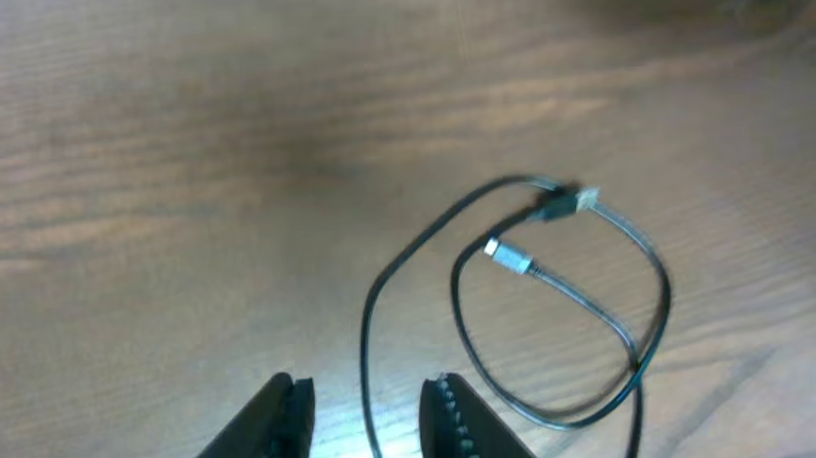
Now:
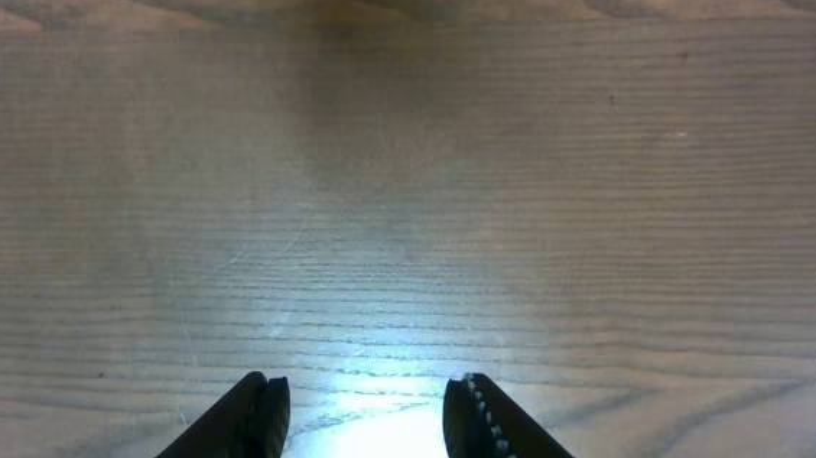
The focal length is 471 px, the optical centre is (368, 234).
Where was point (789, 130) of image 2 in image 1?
[499, 218]
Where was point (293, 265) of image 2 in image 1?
[136, 433]
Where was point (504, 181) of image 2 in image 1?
[293, 316]
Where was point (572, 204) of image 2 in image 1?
[353, 319]
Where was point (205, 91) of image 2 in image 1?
[42, 312]
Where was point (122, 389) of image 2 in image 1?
out of view
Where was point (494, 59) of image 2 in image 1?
[259, 230]
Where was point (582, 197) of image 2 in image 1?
[359, 311]
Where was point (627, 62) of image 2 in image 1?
[359, 205]
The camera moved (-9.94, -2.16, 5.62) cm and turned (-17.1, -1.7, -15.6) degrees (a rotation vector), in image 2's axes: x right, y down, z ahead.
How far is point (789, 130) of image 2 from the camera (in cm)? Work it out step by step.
Same point in image 1: (499, 218)
Lens distortion: small
Corrected for the turn = (499, 218) rotated by (17.1, 1.7, 15.6) degrees = (540, 114)
Shift in x = 540 − 789 = -249 px
Pixels from centre = 540 − 368 = 172 px
Depth = (focal length × move right − pixels from centre × move ahead) ÷ shift = (471 × (-9.94) − 172 × 5.62) ÷ (-249) = (-4681.74 − 966.64) ÷ (-249) = -5648.38 ÷ (-249) = 22.7 cm
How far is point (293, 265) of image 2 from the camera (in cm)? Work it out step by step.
Same point in image 1: (136, 433)
Lens distortion: small
Corrected for the turn = (136, 433) rotated by (17.1, 1.7, 15.6) degrees = (142, 221)
Shift in x = 142 − 293 = -151 px
Pixels from centre = 142 − 368 = -226 px
Depth = (focal length × move right − pixels from centre × move ahead) ÷ shift = (471 × (-9.94) − (-226) × 5.62) ÷ (-151) = (-4681.74 − (-1270.12)) ÷ (-151) = -3411.62 ÷ (-151) = 22.6 cm
